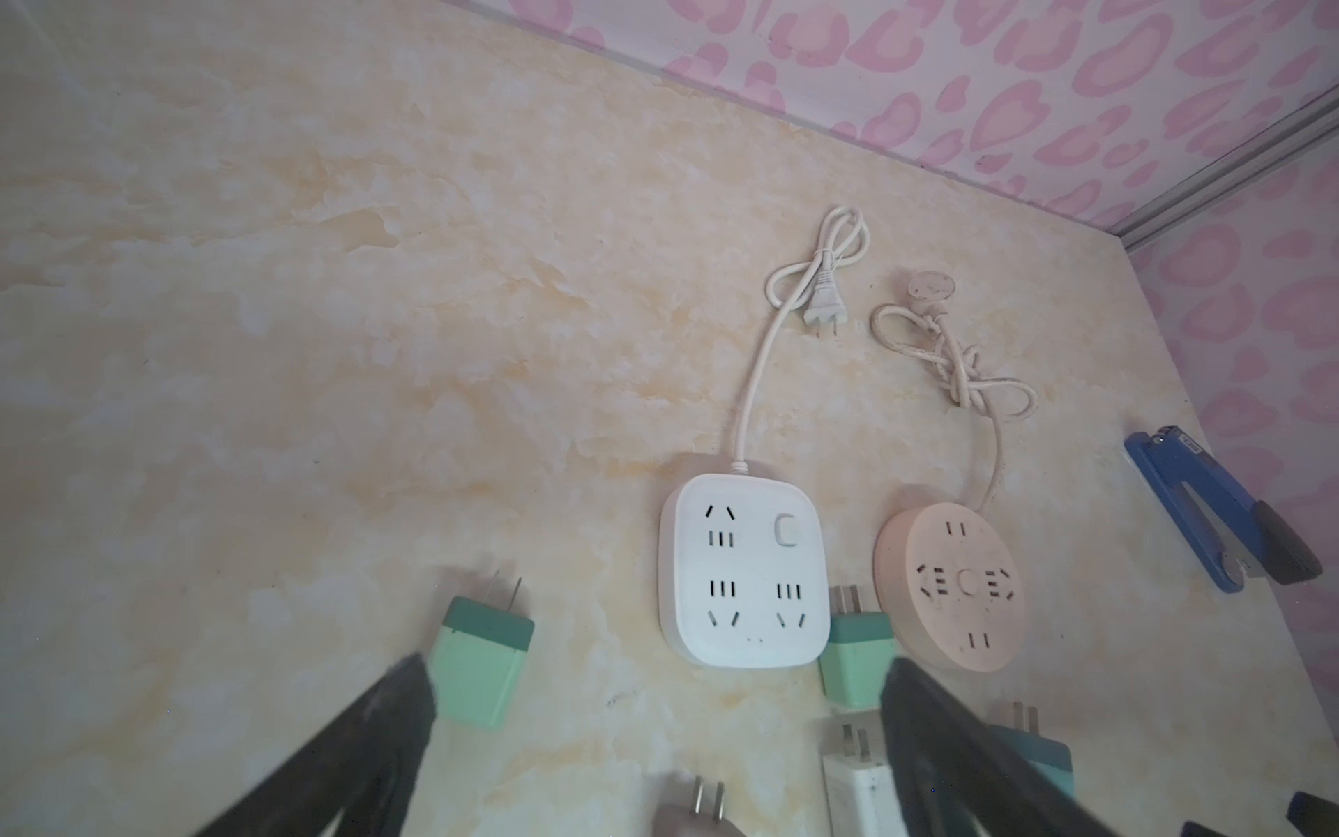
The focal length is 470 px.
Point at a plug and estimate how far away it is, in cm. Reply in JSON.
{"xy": [476, 660], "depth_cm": 21.3}
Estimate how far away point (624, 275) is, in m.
0.343
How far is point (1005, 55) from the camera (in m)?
0.453
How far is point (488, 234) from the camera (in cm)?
31.9
